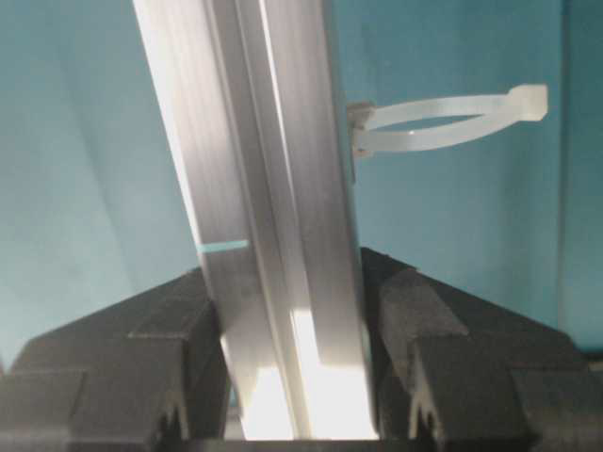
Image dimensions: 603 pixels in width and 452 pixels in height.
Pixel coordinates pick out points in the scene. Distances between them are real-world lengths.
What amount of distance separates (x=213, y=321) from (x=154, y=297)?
1.2 centimetres

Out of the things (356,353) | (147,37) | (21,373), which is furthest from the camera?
(356,353)

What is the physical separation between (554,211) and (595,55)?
4.46 inches

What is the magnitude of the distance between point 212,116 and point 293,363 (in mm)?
54

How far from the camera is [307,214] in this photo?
11.6cm

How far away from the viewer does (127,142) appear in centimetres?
44.1

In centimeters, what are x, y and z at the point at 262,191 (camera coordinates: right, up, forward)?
(-0.7, 0.8, 11.5)

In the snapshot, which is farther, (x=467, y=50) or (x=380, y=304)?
(x=467, y=50)

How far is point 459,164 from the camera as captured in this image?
44.1 cm

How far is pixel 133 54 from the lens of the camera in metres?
0.414

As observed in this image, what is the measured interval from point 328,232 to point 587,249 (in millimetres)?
413

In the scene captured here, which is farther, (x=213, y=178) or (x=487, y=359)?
(x=213, y=178)

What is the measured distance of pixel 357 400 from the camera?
12.8 centimetres

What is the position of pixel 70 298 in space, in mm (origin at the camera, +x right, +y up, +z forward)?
(-186, -51, 499)

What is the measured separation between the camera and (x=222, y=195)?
0.113m

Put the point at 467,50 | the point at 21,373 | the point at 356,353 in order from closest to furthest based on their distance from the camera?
the point at 21,373 < the point at 356,353 < the point at 467,50

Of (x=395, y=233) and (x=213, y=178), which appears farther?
(x=395, y=233)

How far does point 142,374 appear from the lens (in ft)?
0.271

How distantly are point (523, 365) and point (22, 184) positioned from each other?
446 mm

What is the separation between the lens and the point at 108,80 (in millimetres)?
421

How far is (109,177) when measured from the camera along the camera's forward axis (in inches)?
17.78

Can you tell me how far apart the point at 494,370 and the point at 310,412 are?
0.060 m

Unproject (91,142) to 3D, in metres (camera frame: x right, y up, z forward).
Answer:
(-0.148, 0.067, 0.440)
